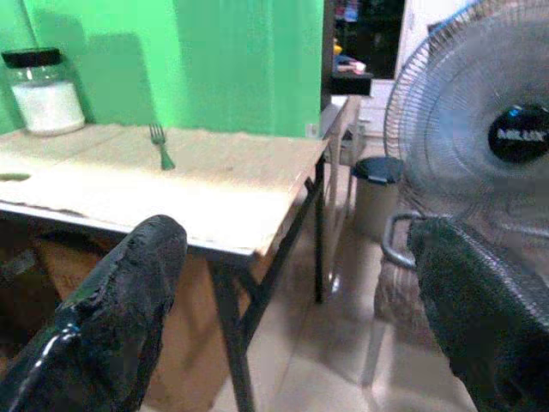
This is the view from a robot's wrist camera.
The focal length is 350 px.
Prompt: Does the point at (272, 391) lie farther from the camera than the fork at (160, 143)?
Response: Yes

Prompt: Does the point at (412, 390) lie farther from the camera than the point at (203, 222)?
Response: Yes

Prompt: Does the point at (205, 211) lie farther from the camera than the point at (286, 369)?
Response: No

